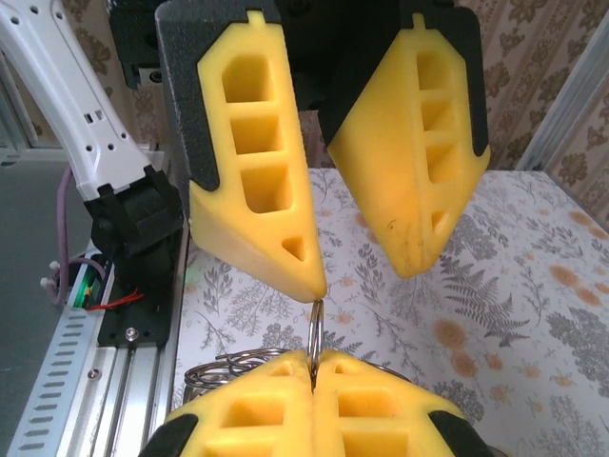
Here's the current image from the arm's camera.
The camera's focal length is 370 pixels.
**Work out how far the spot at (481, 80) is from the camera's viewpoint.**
4.0 inches

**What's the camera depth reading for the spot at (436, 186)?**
3.8 inches

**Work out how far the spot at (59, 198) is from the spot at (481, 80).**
14.7 inches

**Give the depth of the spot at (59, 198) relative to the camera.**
13.6 inches

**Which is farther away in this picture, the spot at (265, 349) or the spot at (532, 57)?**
the spot at (532, 57)

